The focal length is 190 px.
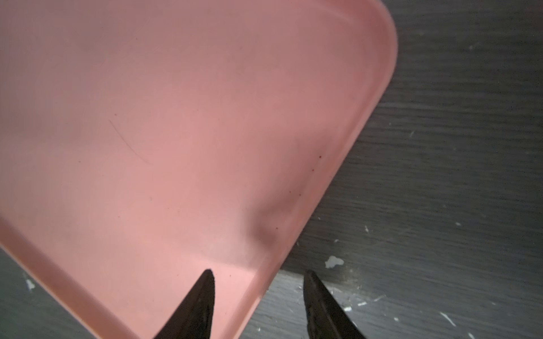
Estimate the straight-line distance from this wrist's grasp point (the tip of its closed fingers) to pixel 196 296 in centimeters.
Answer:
3.2

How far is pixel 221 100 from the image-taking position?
0.116 m

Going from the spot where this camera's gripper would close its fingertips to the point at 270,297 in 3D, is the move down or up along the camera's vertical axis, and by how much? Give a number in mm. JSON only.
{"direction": "down", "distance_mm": 29}

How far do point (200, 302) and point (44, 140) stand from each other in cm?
18.4

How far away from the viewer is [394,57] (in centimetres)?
10.1

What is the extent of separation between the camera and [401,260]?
10.8 centimetres

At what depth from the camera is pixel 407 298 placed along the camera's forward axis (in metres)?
0.108

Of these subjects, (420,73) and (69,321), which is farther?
(69,321)

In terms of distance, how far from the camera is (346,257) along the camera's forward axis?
0.375 feet

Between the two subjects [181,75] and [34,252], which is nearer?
[181,75]

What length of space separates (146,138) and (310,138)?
0.108 m

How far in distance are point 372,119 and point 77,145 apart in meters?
0.205

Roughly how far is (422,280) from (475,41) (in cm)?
11.9

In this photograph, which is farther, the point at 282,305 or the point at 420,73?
the point at 282,305

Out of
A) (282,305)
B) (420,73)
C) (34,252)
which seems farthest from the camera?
(34,252)

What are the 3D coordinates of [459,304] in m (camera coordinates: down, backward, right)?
(0.068, -0.103, 0.108)

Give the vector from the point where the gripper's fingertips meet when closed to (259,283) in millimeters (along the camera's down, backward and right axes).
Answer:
(19, -30, 1)

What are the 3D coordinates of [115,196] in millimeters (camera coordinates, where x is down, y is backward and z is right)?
(18, -140, -106)

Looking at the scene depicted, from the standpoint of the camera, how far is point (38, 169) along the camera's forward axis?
157mm

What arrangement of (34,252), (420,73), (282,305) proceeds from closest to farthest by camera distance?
1. (420,73)
2. (282,305)
3. (34,252)

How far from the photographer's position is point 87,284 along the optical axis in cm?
15.7

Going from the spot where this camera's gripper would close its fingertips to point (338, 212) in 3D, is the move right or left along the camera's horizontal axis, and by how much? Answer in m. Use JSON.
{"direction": "right", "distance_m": 0.048}

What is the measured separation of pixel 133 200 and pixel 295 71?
0.135 metres

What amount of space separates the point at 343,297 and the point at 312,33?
14.5cm

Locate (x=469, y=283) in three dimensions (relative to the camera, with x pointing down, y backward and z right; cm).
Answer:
(5.6, -10.1, 11.2)

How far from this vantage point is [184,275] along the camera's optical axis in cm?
13.5

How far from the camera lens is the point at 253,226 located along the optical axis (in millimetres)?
123
